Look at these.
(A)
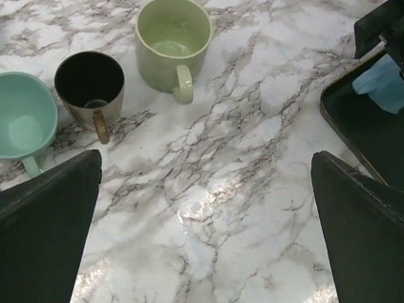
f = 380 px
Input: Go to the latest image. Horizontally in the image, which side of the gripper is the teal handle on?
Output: Left.
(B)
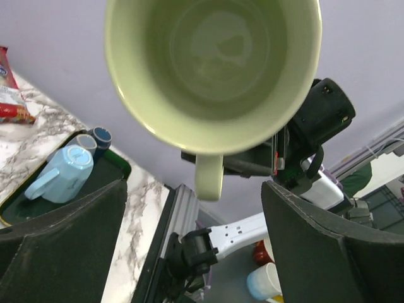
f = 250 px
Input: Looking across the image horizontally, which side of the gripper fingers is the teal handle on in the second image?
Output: Left.
